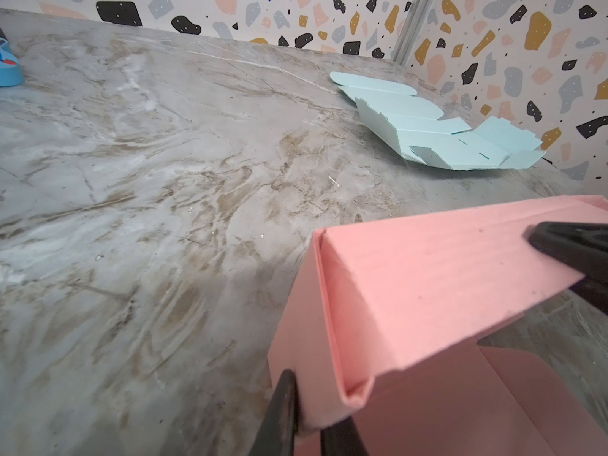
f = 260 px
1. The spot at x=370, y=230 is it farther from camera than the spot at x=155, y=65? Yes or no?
No.
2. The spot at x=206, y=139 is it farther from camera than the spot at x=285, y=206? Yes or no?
Yes.
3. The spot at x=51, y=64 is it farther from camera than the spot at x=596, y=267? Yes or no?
Yes.
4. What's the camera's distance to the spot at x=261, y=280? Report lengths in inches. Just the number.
6.9
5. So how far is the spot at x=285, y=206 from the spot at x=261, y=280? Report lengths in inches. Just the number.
3.0
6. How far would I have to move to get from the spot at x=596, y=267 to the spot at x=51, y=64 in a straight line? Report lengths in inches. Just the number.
17.9
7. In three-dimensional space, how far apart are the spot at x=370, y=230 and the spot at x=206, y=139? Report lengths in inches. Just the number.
9.3
